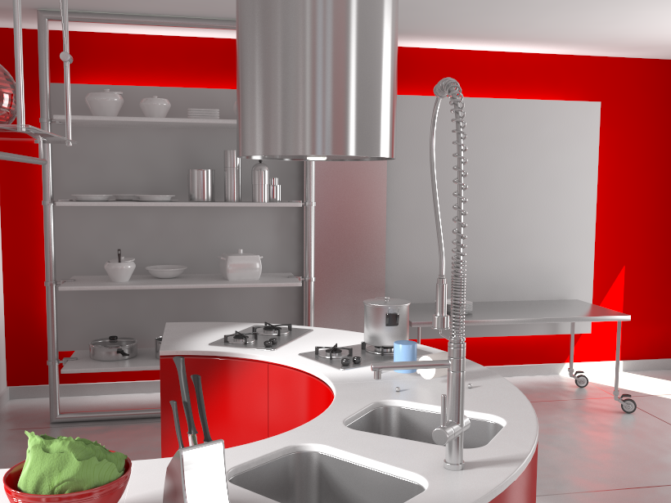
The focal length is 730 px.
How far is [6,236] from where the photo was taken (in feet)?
16.8

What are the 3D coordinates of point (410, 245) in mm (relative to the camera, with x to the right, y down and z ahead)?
(554, -42, 5366)

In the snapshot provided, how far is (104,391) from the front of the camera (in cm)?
532

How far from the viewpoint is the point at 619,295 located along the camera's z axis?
19.9 ft

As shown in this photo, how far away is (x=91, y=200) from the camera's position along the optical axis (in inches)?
174

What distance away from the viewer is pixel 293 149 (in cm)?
265

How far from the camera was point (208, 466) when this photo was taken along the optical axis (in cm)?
135

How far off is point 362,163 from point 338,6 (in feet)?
8.47

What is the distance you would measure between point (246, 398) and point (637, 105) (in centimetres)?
453

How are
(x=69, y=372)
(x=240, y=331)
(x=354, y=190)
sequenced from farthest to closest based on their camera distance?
(x=354, y=190) > (x=69, y=372) > (x=240, y=331)

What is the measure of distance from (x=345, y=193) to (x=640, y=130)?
2625 mm

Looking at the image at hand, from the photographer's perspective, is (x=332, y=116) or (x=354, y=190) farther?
(x=354, y=190)

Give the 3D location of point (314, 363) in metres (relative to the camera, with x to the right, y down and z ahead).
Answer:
(-0.08, 0.42, 2.70)

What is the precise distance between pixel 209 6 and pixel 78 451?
11.6 feet

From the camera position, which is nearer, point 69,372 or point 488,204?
point 69,372

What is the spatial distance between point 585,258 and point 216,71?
3.15 metres

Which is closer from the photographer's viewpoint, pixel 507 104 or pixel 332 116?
pixel 332 116

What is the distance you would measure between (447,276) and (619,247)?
1.64m

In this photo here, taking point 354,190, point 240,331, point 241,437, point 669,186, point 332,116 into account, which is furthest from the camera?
point 669,186

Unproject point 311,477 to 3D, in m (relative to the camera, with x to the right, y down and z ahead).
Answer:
(-0.06, 0.58, 1.86)

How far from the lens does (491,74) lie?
18.6 feet

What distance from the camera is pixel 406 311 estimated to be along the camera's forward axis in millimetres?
2838

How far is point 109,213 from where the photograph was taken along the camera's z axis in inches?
195
